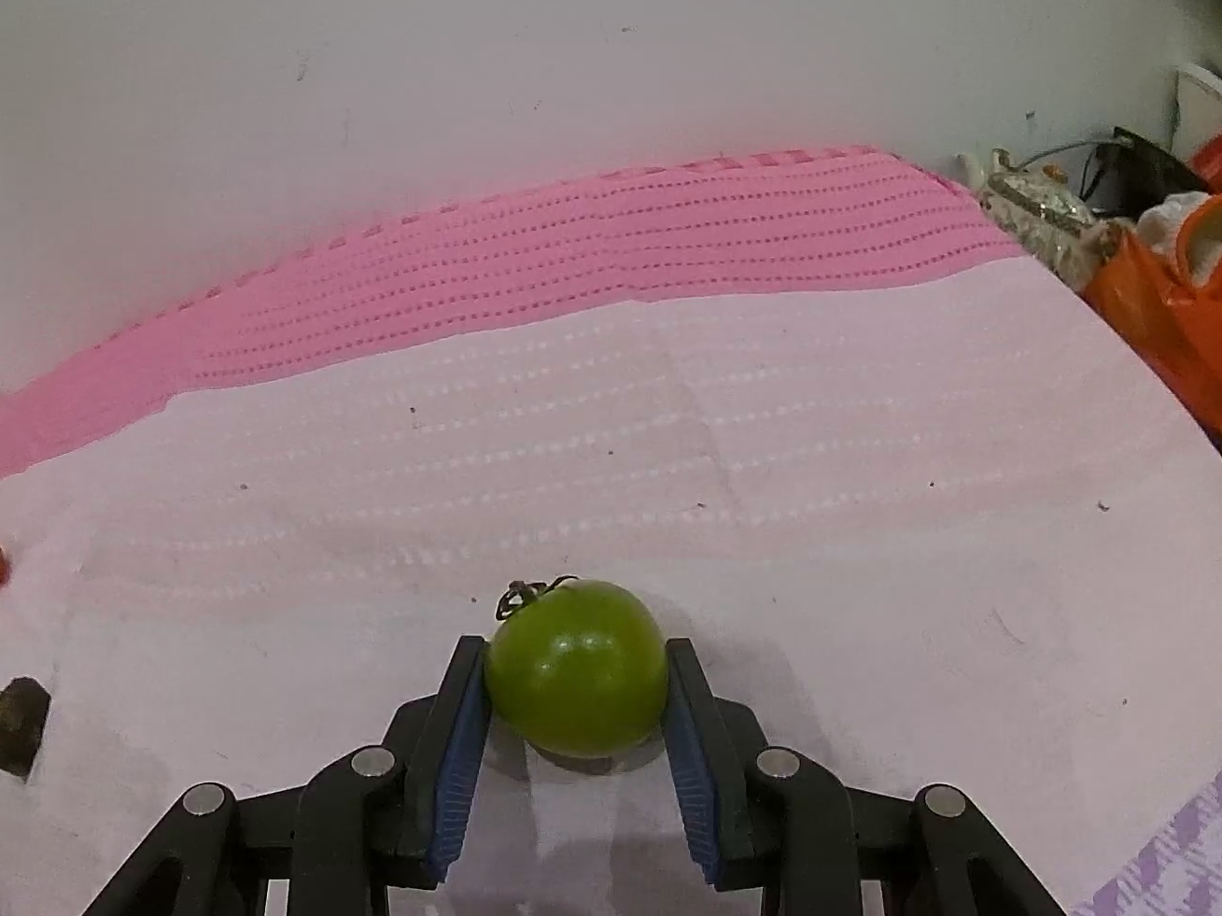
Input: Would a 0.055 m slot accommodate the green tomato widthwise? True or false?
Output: true
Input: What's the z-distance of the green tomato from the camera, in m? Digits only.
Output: 0.097
